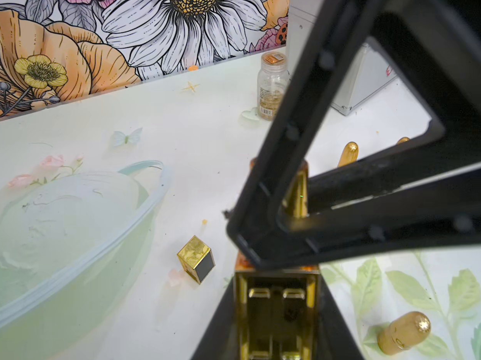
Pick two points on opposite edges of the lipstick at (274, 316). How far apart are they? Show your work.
Real size ~ 2.3 cm
Edge pixels: (236, 316), (317, 316)
Apparent size = 317 - 236 = 81 px
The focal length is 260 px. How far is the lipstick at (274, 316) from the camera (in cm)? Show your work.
Depth = focal length * real size / apparent size = 260 * 2.3 / 81 = 7.4 cm
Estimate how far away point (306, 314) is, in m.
0.07
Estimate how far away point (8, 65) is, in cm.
40.4
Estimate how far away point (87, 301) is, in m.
0.25
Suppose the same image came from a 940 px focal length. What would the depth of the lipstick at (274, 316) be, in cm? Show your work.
Depth = focal length * real size / apparent size = 940 * 2.3 / 81 = 26.7 cm
